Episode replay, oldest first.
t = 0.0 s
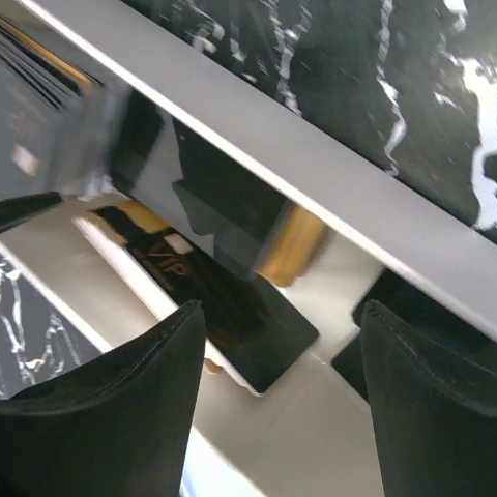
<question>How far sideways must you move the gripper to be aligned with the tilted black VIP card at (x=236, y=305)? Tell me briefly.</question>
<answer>2.0 cm to the left, roughly.</answer>
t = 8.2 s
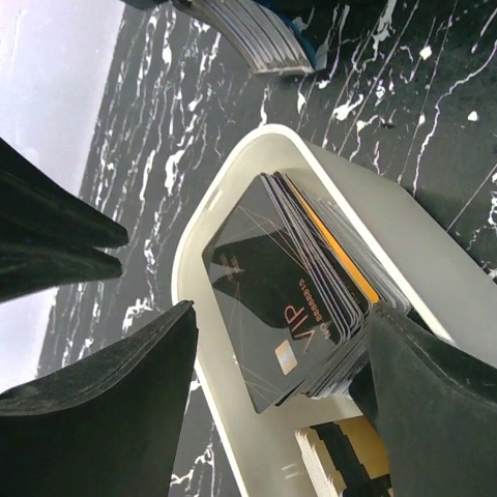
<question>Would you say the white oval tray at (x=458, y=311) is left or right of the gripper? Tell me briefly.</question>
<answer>Right.</answer>
